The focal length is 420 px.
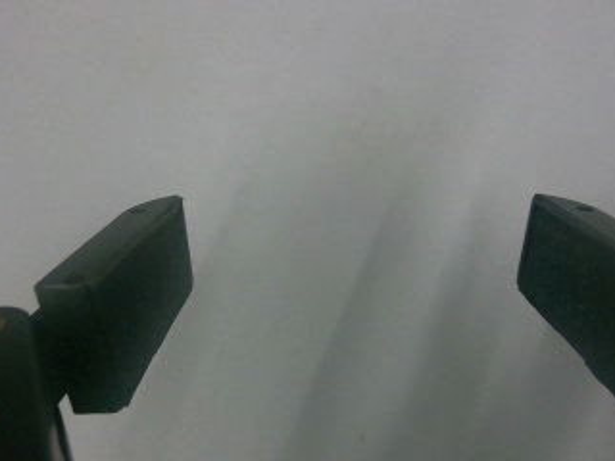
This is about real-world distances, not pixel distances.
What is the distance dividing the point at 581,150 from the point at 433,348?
0.262 ft

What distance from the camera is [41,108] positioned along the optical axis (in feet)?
0.702

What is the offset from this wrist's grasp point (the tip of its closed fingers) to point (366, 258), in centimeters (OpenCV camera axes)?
(0.5, 0.3, 3.3)

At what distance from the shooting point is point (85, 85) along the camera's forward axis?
0.207 meters

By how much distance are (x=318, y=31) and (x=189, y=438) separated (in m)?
0.166

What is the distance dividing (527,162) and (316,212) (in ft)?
0.244

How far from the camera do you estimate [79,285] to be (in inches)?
2.60

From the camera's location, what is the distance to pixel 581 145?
13.0 cm

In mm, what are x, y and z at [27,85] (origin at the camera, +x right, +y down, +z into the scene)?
(-145, -75, 221)

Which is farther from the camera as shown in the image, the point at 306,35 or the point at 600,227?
the point at 306,35

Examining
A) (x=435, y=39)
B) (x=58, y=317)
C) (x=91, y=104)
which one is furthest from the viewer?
(x=91, y=104)

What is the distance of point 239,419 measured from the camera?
147 mm

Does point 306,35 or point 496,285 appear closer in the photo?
point 496,285

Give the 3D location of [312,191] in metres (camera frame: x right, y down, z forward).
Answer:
(0.002, -0.015, 0.157)

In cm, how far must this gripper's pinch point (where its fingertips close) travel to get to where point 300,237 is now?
4.7

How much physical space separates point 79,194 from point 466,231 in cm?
16.7

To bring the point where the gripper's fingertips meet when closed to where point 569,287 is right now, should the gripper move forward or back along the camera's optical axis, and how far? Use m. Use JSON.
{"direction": "back", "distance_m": 0.031}

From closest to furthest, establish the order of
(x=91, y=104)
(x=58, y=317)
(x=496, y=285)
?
(x=58, y=317) < (x=496, y=285) < (x=91, y=104)

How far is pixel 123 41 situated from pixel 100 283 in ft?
0.587

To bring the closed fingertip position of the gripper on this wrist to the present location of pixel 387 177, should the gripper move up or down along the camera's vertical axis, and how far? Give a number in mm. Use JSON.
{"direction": "up", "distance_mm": 26}

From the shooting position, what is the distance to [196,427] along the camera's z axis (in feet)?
0.495

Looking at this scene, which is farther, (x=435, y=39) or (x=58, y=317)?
(x=435, y=39)

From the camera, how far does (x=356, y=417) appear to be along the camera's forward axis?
0.134 m

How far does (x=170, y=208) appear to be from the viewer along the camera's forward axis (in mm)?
96

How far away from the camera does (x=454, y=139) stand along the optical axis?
5.67 inches

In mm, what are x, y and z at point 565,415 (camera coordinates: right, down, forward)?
(75, 53, 116)

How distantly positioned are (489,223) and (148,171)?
0.140m
